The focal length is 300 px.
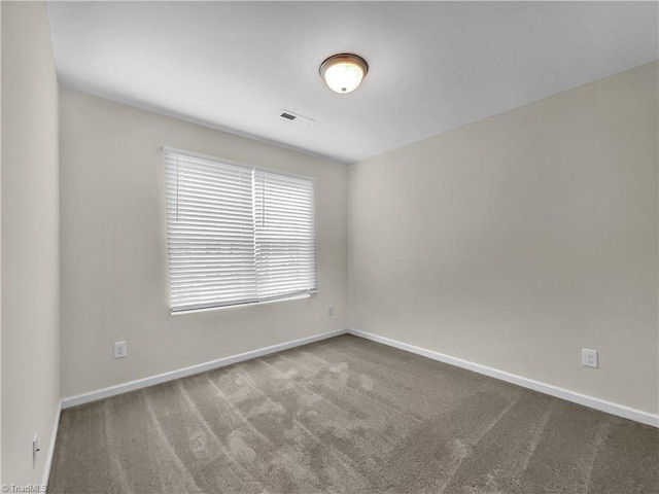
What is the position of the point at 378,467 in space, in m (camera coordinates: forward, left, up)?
(1.62, -0.27, -1.21)

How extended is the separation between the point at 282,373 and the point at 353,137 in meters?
2.56

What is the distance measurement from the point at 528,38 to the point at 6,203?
2612mm

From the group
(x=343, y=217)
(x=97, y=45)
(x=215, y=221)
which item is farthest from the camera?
(x=343, y=217)

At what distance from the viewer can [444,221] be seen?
3.17 m

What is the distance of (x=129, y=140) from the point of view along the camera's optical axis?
2.52 metres

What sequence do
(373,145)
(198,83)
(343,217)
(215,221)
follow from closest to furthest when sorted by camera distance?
(198,83) → (215,221) → (373,145) → (343,217)

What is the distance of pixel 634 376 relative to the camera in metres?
2.06

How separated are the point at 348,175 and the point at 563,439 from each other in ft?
11.4

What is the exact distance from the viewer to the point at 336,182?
413 cm

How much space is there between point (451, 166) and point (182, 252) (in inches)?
111

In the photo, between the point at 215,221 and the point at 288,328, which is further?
the point at 288,328

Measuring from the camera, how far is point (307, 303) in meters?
3.78

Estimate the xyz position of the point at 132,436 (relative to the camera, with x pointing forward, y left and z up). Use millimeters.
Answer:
(1872, 1242, -1197)

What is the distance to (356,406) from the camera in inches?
89.4

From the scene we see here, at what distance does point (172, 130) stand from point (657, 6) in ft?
11.1

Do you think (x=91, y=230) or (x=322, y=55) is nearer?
(x=322, y=55)

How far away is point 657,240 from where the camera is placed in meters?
1.98

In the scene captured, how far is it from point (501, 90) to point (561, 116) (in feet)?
1.77

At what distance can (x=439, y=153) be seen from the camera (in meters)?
3.20

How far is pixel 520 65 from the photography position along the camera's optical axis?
2.03 metres

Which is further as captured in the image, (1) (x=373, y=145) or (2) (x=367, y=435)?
(1) (x=373, y=145)

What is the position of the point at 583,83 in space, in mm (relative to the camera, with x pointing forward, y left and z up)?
(2244, -1917, 1233)
